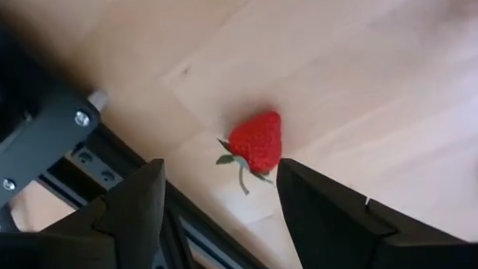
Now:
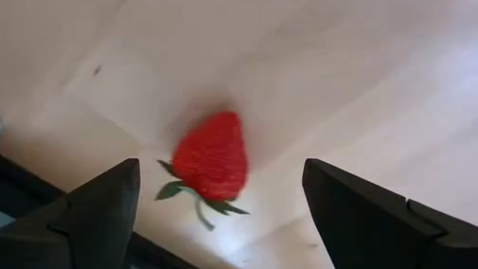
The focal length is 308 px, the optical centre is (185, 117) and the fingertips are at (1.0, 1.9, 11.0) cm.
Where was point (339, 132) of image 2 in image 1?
[353, 135]
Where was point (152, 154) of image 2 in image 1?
[211, 134]
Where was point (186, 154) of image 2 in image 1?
[241, 136]
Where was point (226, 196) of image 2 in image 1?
[265, 169]
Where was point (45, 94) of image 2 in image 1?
[145, 82]
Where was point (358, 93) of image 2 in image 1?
[370, 110]
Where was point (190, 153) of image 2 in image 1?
[244, 135]
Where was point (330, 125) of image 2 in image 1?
[348, 129]
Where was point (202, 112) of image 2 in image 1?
[254, 108]
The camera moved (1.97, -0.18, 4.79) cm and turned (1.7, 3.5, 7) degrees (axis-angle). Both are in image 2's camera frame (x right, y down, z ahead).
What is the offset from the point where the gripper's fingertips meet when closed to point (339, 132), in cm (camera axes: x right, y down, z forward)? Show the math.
In image 1: (353, 135)
Lens distortion: small
Corrected for the turn = (353, 135) rotated by (-1.7, -3.5, -7) degrees = (331, 125)
Shift in x = 331 − 339 = -8 px, too small to triangulate
Estimated depth ≈ 12.9 cm
Right of the camera = (x − centre x) × depth / focal length = (339 − 185) × 12.9 / 308 = 6.5 cm
Down from the camera = (y − centre y) × depth / focal length = (132 − 117) × 12.9 / 308 = 0.6 cm
From the fingertips = (right, down, depth) − fingertips = (6.5, 0.6, 12.9) − (1.0, 1.9, 11.0) = (5.5, -1.3, 1.9) cm
Between the fingers? no
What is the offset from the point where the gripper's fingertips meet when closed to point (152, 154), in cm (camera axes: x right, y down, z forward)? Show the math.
In image 1: (211, 134)
Lens distortion: small
Corrected for the turn = (211, 134) rotated by (-1.7, -3.5, -7) degrees = (195, 141)
Shift in x = 195 − 152 = 43 px
Pixels from centre = 195 − 185 = 10 px
Depth = (focal length × move right − pixels from centre × move ahead) / shift = (308 × 1.97 − 10 × 4.79) / 43 = (606.76 − 47.9) / 43 = 558.86 / 43 = 13.0 cm
Right of the camera = (x − centre x) × depth / focal length = (152 − 185) × 13.0 / 308 = -1.4 cm
Down from the camera = (y − centre y) × depth / focal length = (154 − 117) × 13.0 / 308 = 1.6 cm
From the fingertips = (right, down, depth) − fingertips = (-1.4, 1.6, 13.0) − (1.0, 1.9, 11.0) = (-2.4, -0.3, 2.0) cm
Between the fingers? no
